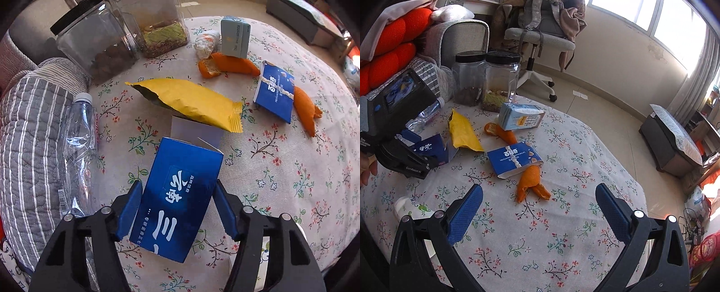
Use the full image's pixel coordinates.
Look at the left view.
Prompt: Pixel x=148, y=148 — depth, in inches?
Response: approximately 6.4 in

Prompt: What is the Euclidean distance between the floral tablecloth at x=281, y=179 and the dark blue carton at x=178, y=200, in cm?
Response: approximately 12.7 cm

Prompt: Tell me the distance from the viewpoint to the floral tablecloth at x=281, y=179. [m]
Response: approximately 0.129 m

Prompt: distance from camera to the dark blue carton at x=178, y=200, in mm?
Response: approximately 105 mm

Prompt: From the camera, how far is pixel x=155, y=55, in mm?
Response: approximately 198 mm

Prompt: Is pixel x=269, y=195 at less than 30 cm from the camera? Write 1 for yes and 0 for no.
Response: 1

